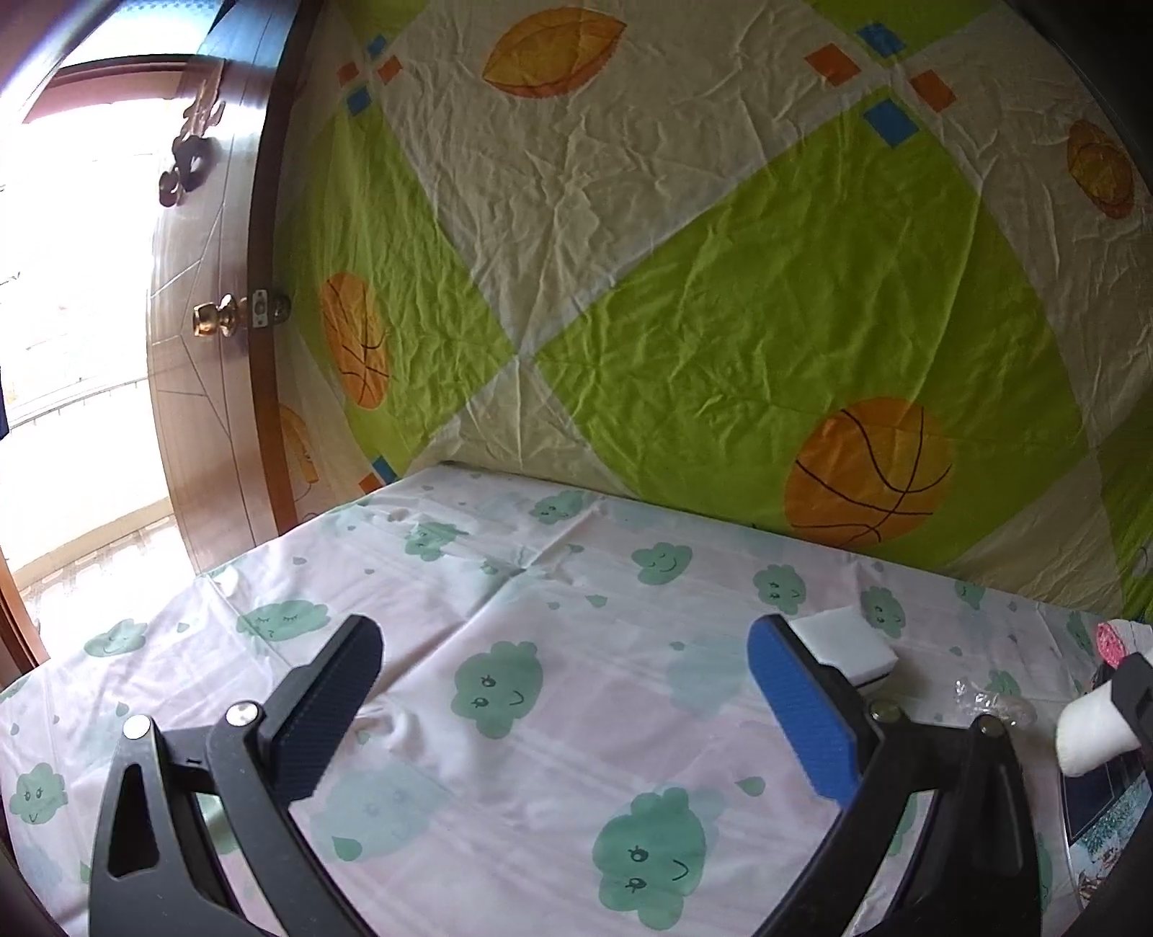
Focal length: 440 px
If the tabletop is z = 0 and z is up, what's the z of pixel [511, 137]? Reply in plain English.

It's 35.4 cm up.

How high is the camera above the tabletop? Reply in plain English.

The camera is at 18.0 cm.

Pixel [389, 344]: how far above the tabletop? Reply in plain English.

It's 14.5 cm up.

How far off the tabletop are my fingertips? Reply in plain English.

The tips are 9.7 cm up.

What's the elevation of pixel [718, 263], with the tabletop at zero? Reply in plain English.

It's 23.0 cm up.

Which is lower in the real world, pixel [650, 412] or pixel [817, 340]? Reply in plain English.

Pixel [650, 412] is lower.

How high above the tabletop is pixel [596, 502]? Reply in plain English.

It's 0.0 cm up.

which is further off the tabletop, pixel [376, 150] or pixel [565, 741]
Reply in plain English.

It's pixel [376, 150].

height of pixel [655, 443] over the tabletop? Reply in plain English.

Its height is 7.5 cm.

